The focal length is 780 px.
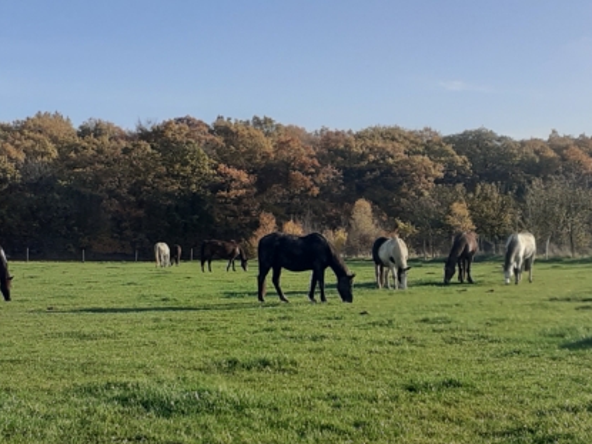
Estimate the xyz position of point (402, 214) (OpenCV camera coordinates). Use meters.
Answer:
(9.04, -0.56, 66.78)

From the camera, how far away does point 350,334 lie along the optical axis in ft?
45.1

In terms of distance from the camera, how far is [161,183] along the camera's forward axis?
68901 mm

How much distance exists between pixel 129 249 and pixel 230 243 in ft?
89.5

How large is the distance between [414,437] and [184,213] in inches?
2513

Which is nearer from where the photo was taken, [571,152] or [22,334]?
[22,334]

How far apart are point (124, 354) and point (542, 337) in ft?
22.4

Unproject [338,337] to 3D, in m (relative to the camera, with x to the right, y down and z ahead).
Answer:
(0.73, 1.99, 13.41)

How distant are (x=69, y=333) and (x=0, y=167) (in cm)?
5778

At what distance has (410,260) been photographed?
159 feet

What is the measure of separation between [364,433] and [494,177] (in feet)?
237

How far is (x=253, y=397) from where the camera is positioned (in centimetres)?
852

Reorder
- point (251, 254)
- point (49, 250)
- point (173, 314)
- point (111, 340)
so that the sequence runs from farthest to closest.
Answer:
point (49, 250) > point (251, 254) > point (173, 314) > point (111, 340)

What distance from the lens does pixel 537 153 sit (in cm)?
7885

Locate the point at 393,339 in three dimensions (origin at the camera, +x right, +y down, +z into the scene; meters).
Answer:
(1.63, 1.98, 13.21)

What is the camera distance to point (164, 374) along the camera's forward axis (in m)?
9.87

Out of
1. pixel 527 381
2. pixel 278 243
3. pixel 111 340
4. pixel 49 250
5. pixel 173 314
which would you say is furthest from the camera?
pixel 49 250

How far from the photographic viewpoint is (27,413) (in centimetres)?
788

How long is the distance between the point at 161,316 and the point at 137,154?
183 feet

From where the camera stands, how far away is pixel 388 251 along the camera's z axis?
26.3 meters

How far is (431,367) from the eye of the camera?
34.6ft

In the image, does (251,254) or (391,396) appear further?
(251,254)

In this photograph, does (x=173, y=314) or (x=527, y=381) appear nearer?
(x=527, y=381)
